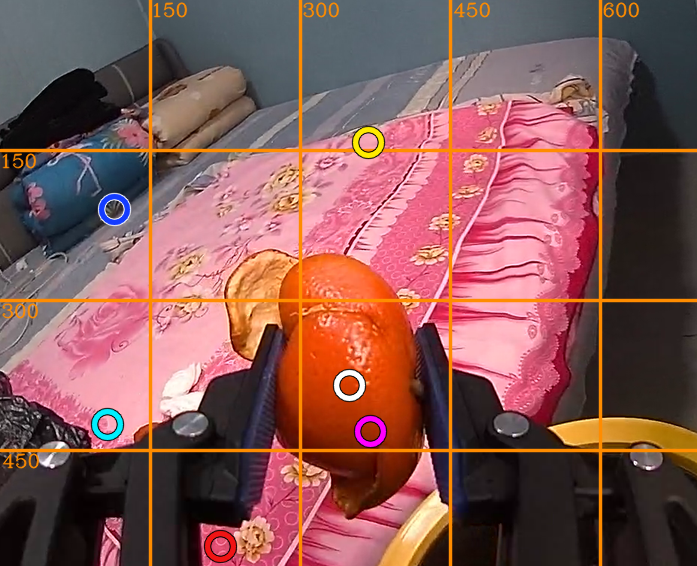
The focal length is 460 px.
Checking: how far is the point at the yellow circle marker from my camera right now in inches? Relative to the camera, the point at the yellow circle marker sits at a depth of 42 in.
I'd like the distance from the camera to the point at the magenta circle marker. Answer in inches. Along the camera's viewing axis, the point at the magenta circle marker is 4 in out.
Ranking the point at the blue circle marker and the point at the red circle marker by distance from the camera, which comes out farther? Of the point at the blue circle marker and the point at the red circle marker, the camera is farther from the point at the blue circle marker.
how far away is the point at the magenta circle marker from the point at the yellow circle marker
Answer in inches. The distance of the point at the yellow circle marker from the point at the magenta circle marker is about 41 in.
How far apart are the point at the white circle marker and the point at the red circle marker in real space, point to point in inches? The distance separating the point at the white circle marker and the point at the red circle marker is roughly 16 in.
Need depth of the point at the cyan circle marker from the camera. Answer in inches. Looking through the camera, the point at the cyan circle marker is about 25 in away.
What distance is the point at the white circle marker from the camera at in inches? The picture puts the point at the white circle marker at a depth of 4 in.
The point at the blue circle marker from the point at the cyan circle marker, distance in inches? distance from the point at the blue circle marker to the point at the cyan circle marker is roughly 52 in
